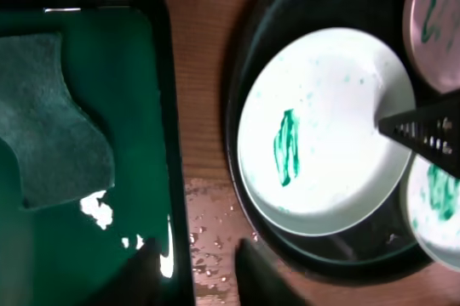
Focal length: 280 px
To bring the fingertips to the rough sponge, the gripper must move 4.5 inches left, 0.5 inches up and 4.0 inches forward.
